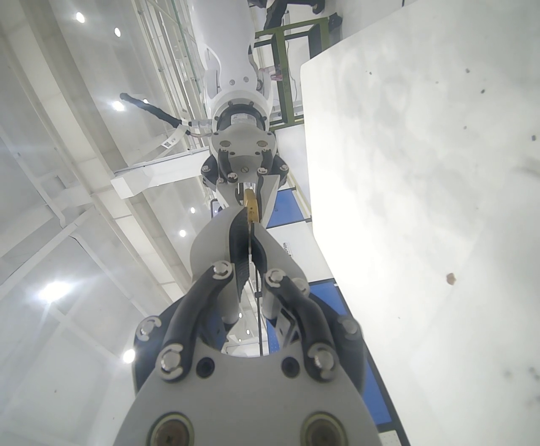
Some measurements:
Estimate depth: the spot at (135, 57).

The spot at (135, 57) sits 3.830 meters from the camera.

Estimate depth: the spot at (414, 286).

The spot at (414, 286) sits 0.252 meters from the camera.

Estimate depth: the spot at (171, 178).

The spot at (171, 178) sits 3.748 meters from the camera.

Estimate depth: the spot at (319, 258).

The spot at (319, 258) sits 3.028 meters from the camera.

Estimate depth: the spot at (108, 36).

The spot at (108, 36) sits 3.301 meters from the camera.

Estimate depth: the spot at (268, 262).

The spot at (268, 262) sits 0.104 meters from the camera.

